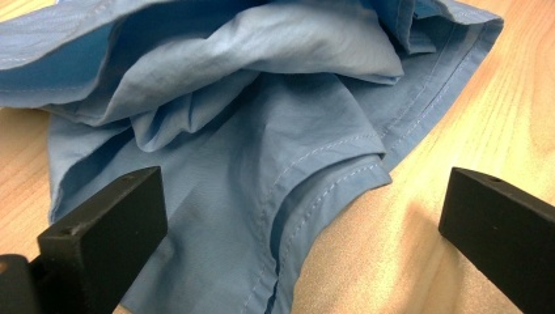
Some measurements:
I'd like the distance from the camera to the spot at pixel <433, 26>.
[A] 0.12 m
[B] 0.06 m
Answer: [A]
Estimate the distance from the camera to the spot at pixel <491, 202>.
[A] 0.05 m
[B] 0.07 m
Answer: [B]
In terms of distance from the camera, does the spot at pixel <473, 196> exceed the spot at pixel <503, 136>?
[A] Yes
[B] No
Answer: [B]
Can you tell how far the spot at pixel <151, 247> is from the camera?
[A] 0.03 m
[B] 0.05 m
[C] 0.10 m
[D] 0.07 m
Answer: [D]
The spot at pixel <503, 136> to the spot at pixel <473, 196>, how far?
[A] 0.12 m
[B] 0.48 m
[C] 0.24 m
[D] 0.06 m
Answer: [D]
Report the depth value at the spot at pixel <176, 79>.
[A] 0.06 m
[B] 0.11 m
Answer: [A]
